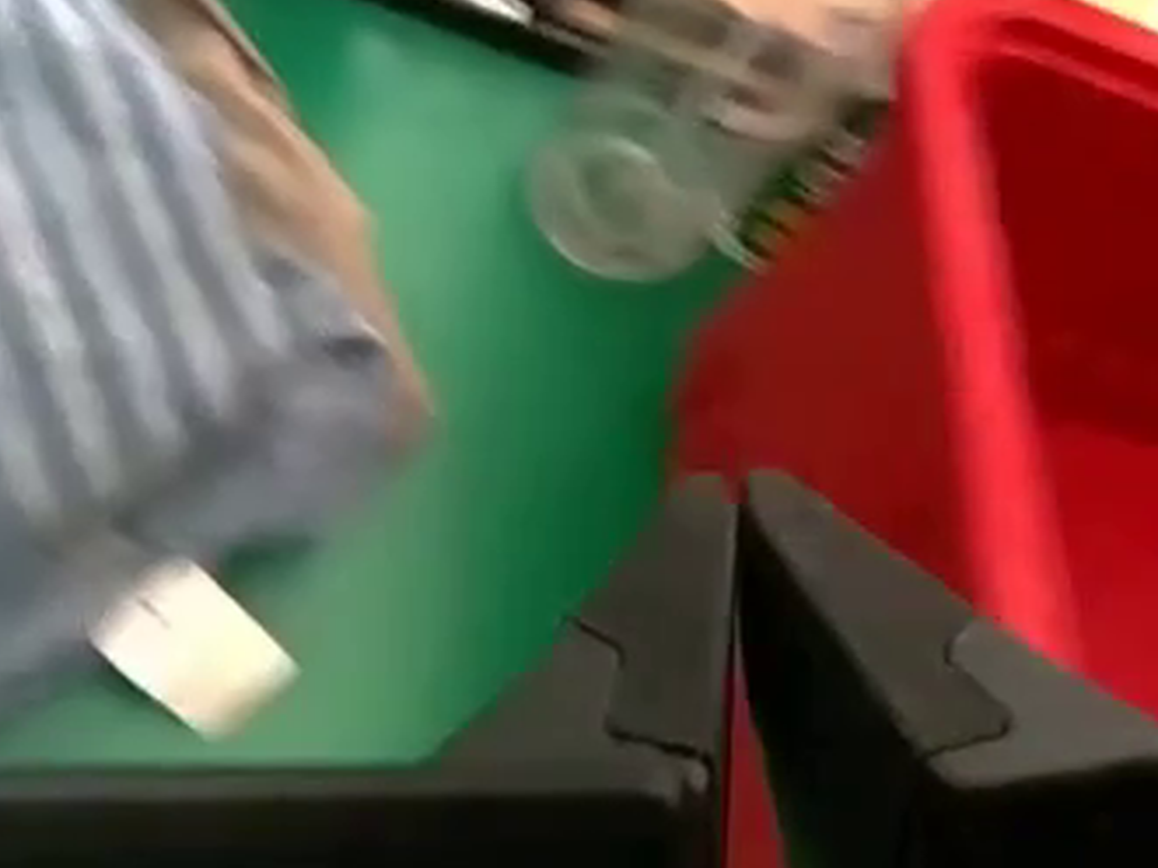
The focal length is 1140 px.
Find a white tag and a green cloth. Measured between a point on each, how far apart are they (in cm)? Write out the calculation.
White tag: at (183, 642), depth ~ 35.0 cm
Green cloth: at (411, 610), depth ~ 39.5 cm
Difference in the image plane ~ 6.3 cm
Depth difference = 39.5 - 35.0 = 4.5 cm
Straight-line distance = sqrt(difference in the image plane**2 + depth difference**2) = sqrt(6.3**2 + 4.5**2) = 7.7 cm
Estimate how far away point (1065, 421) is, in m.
0.54
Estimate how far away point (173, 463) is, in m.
0.32
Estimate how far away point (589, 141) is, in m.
0.46
